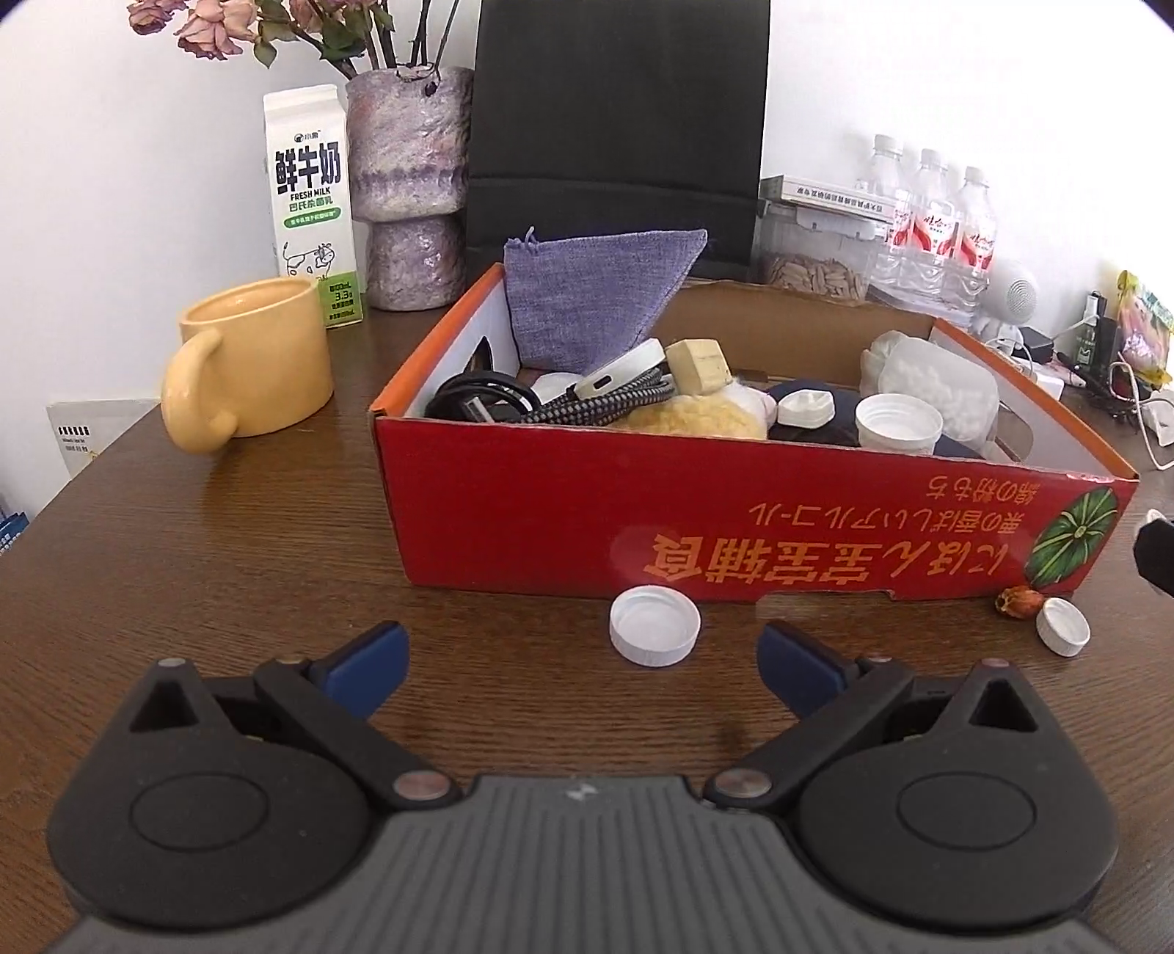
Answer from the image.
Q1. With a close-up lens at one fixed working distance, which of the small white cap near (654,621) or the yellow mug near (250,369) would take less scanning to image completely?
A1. the small white cap

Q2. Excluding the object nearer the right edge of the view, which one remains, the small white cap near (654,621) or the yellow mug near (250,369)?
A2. the yellow mug

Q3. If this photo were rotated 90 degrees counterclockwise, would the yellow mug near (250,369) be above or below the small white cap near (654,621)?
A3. below

